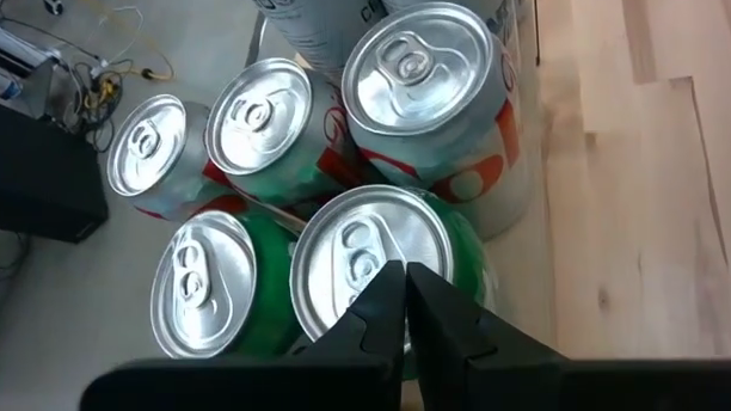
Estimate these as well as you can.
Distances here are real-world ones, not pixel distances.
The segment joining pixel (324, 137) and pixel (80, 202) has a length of 2.3 m.
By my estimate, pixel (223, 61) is 2.0 m from the camera.
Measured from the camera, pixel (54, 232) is 1.9 m away.
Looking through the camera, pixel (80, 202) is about 1.9 m away.
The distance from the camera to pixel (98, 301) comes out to 1.9 m.
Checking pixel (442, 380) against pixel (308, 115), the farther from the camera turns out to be pixel (308, 115).
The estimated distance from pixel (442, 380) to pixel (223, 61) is 2.2 m.
